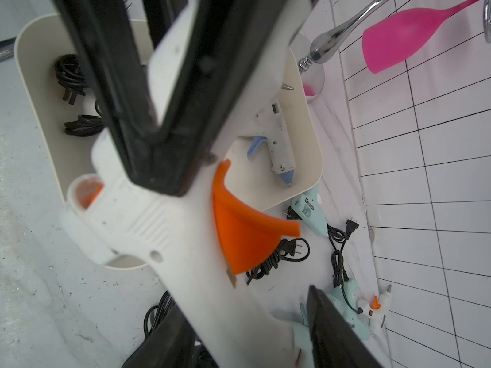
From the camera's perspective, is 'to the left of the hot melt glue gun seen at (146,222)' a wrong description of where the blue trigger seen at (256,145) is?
yes
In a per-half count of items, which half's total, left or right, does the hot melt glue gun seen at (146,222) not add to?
right
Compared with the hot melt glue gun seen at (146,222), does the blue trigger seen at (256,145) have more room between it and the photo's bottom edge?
yes
